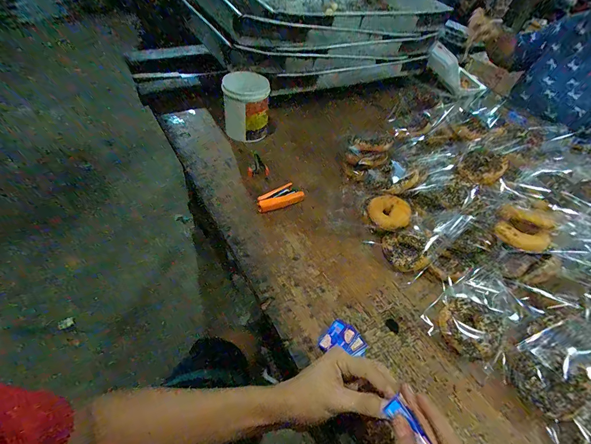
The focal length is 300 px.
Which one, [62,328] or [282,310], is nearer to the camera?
[62,328]

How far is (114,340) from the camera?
1.209ft

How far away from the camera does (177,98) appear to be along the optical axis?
693 millimetres

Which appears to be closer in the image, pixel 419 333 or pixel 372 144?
pixel 419 333

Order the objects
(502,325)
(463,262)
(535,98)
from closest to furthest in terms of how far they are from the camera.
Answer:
(502,325), (463,262), (535,98)

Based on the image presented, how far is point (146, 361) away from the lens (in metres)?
0.385

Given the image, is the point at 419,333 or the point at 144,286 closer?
the point at 144,286

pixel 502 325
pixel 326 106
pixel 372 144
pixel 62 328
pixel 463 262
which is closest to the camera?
pixel 62 328

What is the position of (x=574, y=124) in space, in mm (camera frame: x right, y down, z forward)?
(1009, -351, 1092)

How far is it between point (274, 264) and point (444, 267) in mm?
303

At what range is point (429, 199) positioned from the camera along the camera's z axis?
0.621 metres

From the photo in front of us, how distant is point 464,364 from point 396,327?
105 millimetres

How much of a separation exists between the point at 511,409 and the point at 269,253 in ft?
1.370

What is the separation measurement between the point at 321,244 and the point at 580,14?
137.5 cm

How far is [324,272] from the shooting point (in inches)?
21.03

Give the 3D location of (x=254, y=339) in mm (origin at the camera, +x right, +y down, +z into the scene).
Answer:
(-61, 174, 447)

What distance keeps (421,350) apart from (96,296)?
45.2cm

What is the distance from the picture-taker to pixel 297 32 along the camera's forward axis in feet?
2.439

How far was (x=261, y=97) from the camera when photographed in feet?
2.321

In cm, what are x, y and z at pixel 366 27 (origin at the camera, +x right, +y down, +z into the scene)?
(20.0, -54.7, 85.2)

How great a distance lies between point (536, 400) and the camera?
408 mm

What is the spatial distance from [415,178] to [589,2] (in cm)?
115.1

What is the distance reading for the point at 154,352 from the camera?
1.291 feet
